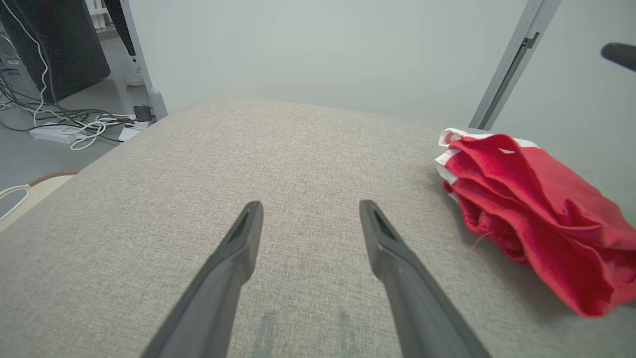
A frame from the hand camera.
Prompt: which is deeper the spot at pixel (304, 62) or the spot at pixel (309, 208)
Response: the spot at pixel (304, 62)

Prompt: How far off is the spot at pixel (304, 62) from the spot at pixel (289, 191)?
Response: 52.9 centimetres

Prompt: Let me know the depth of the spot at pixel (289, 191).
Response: 23.7 centimetres

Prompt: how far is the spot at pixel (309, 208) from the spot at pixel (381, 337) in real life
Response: 11.4 centimetres

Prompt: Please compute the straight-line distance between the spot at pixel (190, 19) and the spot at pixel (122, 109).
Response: 94.2 centimetres

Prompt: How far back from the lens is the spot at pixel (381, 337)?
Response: 14.8 centimetres

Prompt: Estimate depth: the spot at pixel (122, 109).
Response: 124.4 centimetres

